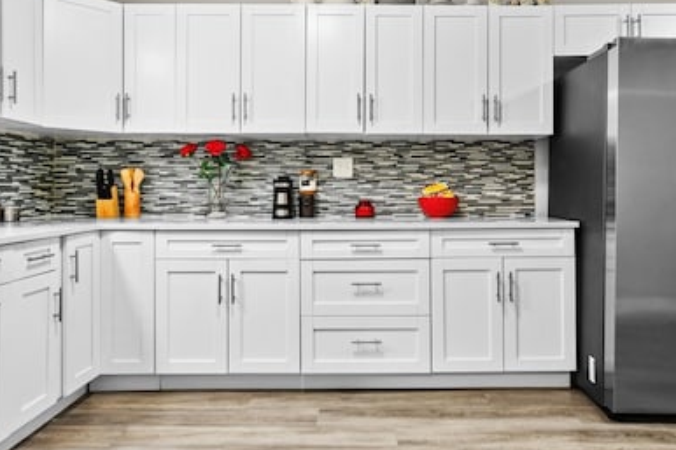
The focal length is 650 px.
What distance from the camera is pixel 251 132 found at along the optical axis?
399cm

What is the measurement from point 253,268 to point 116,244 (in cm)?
76

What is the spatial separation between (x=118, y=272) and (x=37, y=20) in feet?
4.64

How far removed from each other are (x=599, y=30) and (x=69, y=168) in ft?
11.5

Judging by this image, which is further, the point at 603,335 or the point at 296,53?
the point at 296,53

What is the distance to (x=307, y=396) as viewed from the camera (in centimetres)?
362

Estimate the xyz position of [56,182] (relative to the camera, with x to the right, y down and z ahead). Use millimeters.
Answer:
(-1836, -282, 4367)

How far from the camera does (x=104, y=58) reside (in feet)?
12.8

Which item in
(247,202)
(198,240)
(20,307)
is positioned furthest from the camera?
(247,202)

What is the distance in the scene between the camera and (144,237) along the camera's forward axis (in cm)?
368

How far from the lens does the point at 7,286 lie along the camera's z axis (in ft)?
8.86

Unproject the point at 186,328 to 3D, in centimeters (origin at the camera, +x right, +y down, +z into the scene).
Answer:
(-83, 56, 370)

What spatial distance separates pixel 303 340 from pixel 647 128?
2.09 meters

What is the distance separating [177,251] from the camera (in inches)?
145

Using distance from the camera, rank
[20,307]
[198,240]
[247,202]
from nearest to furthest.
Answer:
[20,307] → [198,240] → [247,202]

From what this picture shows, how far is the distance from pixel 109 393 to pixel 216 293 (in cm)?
81

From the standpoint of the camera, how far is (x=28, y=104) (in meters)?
3.42

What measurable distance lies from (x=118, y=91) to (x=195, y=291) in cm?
131

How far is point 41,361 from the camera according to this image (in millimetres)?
2999

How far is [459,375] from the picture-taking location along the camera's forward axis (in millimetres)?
3711

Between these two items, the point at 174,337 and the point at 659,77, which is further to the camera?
the point at 174,337

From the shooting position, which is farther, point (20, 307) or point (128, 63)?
point (128, 63)

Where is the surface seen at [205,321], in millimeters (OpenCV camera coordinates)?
(-724, 524, 3689)
